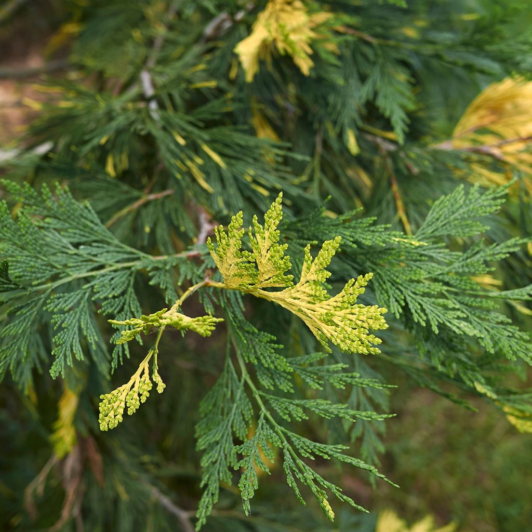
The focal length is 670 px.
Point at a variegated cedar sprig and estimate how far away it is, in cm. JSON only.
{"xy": [303, 293], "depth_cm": 24.8}
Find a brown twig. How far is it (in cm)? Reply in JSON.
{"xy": [396, 193], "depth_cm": 35.3}
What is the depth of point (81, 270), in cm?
27.9
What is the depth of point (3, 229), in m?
0.27
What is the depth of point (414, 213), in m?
0.35
